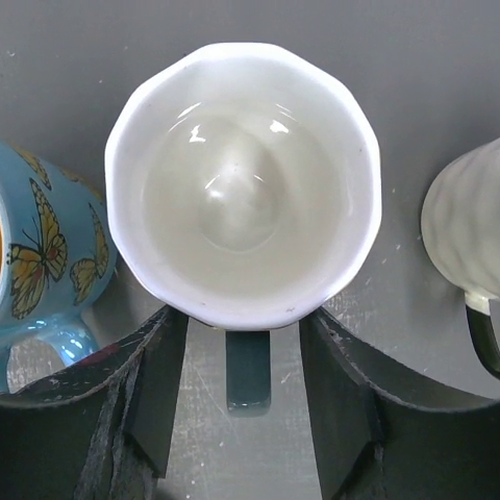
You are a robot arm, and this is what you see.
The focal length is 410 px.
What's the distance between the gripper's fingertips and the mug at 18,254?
7.4 cm
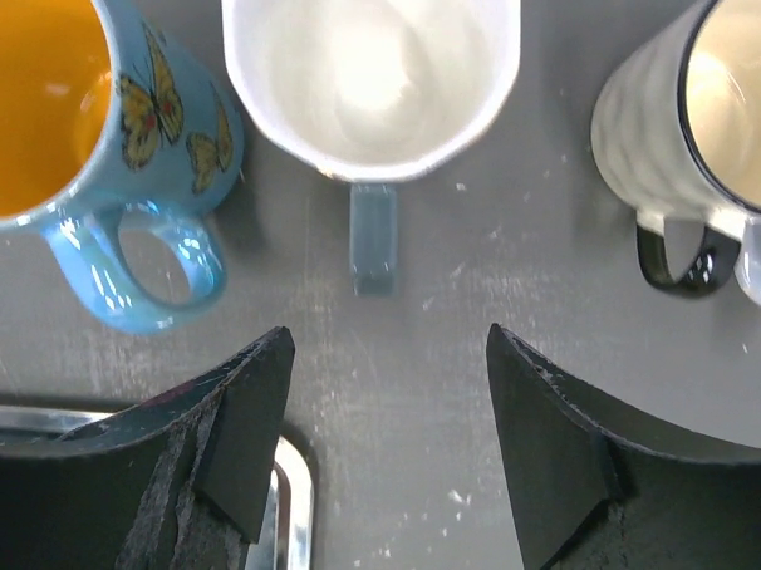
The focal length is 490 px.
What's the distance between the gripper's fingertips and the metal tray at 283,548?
17.6 cm
